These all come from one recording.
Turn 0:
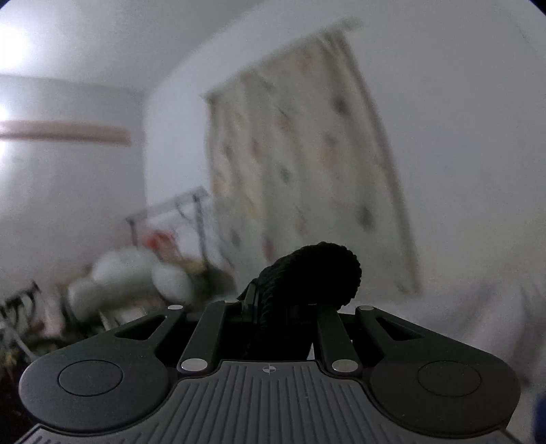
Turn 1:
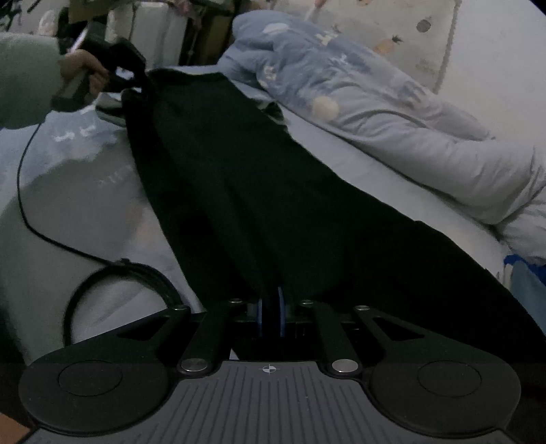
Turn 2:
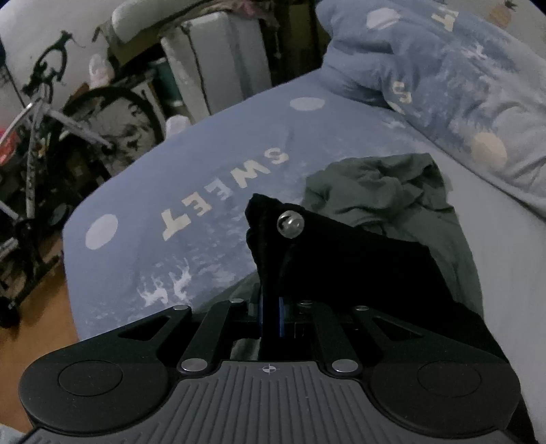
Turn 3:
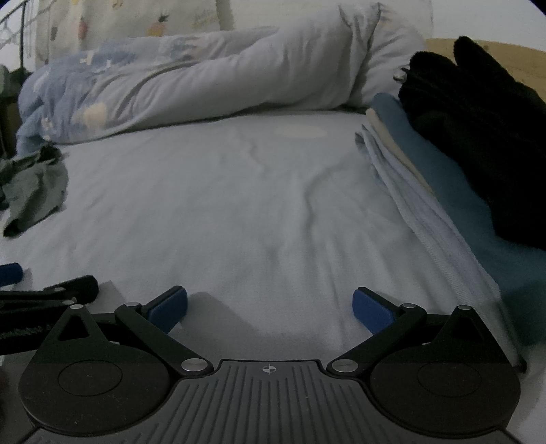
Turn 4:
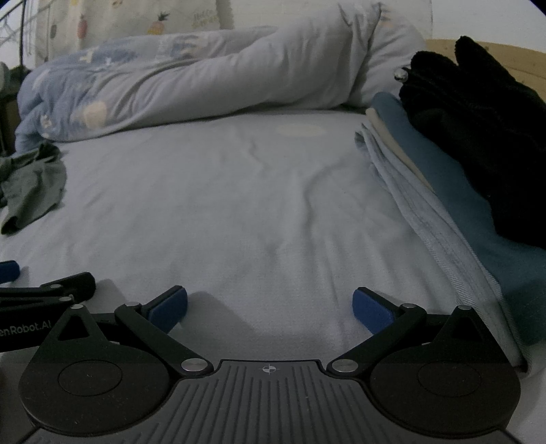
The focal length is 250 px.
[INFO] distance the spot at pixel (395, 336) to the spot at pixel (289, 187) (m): 0.20
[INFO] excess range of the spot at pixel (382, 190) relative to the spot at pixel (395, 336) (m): 0.19
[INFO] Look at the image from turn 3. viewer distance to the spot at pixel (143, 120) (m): 0.48
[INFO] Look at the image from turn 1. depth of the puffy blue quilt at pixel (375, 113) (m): 0.59
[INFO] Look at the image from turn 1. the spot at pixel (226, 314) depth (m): 0.09
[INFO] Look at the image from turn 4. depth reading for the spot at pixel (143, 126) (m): 0.50
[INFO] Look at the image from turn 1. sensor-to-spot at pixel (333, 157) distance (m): 0.53
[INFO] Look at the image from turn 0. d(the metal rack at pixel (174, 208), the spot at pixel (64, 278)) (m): 1.05
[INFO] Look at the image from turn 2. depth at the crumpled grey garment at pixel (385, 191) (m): 0.32
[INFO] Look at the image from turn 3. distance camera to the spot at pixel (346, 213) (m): 0.22
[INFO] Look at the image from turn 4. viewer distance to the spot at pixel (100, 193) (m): 0.25
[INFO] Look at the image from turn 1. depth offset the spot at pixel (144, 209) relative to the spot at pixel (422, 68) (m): -0.57
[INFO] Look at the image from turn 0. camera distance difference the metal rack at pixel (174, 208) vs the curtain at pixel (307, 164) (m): 0.59
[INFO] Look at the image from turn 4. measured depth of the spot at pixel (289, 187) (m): 0.25
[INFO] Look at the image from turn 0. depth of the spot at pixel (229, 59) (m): 1.47
